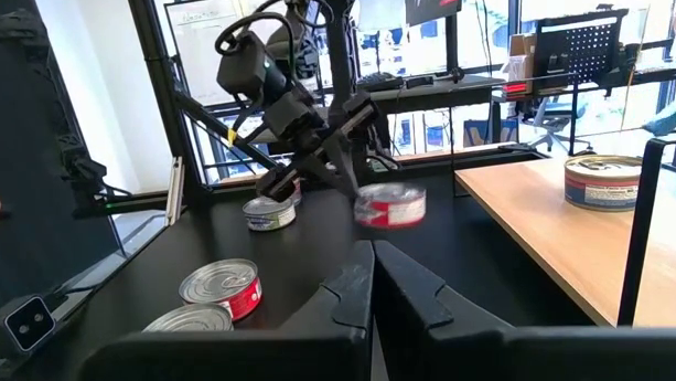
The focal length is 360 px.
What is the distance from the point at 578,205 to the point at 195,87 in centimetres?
239.7

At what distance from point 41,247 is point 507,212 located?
1991 mm

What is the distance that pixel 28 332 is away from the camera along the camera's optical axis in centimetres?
36.2

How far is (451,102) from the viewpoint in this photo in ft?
3.398

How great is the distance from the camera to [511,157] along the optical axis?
771 millimetres

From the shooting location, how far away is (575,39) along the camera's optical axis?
1741 millimetres

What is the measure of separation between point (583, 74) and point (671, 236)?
184.1 cm

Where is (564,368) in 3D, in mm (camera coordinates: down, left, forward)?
(18, -23, 36)

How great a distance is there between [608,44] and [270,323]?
85.19 inches

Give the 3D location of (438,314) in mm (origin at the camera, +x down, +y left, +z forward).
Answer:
(22, -18, 63)

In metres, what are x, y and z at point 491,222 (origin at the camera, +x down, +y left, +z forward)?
(0.046, -0.219, 0.509)

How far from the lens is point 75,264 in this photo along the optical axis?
173.4 cm

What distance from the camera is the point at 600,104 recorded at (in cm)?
223.5

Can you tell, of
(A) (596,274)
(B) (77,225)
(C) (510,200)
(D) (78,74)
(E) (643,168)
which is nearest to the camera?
(E) (643,168)

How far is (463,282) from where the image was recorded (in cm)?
38.9

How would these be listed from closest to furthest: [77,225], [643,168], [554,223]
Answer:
[643,168] → [554,223] → [77,225]

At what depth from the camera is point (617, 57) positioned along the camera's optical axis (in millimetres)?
1809

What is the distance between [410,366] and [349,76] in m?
0.670

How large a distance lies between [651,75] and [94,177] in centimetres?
246.4

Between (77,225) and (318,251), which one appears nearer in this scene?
(318,251)

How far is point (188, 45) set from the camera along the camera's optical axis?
7.414ft

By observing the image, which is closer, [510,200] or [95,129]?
[510,200]

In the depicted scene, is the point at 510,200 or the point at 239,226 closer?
the point at 510,200
